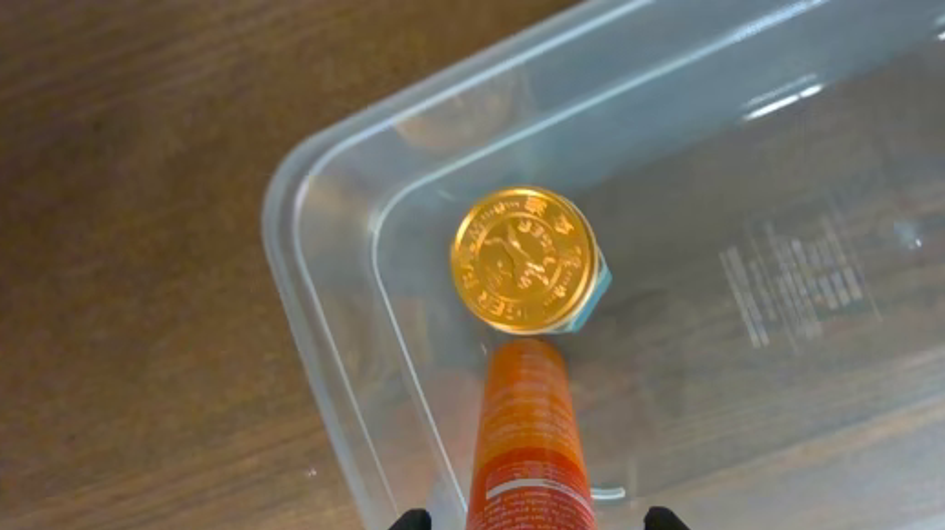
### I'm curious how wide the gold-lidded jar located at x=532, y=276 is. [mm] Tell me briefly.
I'd put it at 40 mm.

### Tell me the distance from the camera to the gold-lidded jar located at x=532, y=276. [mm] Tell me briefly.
Somewhere near 157 mm.

